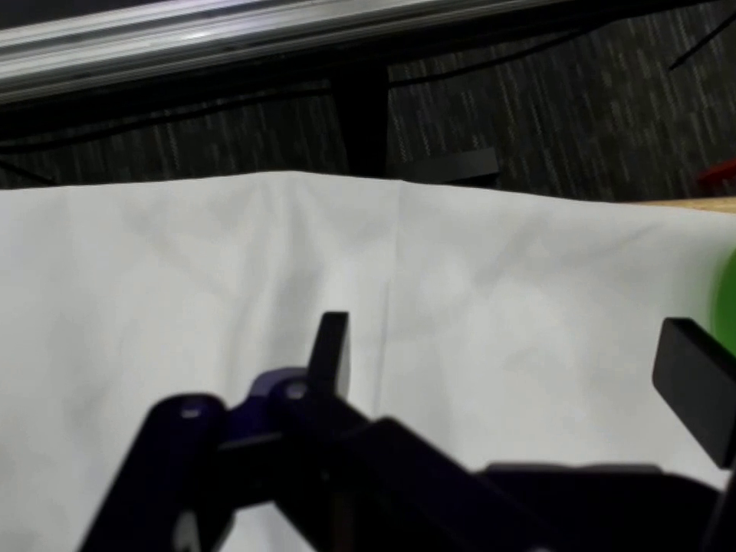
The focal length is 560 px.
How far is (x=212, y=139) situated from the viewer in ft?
4.593

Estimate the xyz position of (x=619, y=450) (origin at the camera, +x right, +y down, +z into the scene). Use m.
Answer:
(0.134, 0.093, 0.291)

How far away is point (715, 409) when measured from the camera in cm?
12.6

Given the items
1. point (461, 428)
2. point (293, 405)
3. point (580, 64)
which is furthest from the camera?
point (580, 64)

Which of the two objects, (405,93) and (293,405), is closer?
(293,405)

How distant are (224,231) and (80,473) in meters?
0.143

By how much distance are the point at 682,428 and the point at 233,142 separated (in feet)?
4.202

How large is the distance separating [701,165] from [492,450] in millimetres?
1360

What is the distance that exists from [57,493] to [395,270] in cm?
20.6

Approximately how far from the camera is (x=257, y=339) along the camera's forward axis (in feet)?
0.983

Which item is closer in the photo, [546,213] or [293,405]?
[293,405]

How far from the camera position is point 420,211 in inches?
11.94

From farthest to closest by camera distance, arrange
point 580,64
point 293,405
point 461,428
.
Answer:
1. point 580,64
2. point 461,428
3. point 293,405

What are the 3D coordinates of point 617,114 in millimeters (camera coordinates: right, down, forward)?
(622, -403, 1366)

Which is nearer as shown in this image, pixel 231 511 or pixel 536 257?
pixel 231 511

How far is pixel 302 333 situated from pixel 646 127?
1.349 m

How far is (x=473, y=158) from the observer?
4.326 feet

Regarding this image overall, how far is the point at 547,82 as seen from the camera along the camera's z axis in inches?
54.07

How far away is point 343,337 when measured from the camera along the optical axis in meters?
0.139

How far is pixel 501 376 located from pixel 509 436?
0.104ft

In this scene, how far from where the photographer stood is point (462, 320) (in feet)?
0.984

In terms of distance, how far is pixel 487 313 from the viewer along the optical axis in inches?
11.80

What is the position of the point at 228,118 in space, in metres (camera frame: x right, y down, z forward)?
(-0.336, -0.383, 1.391)
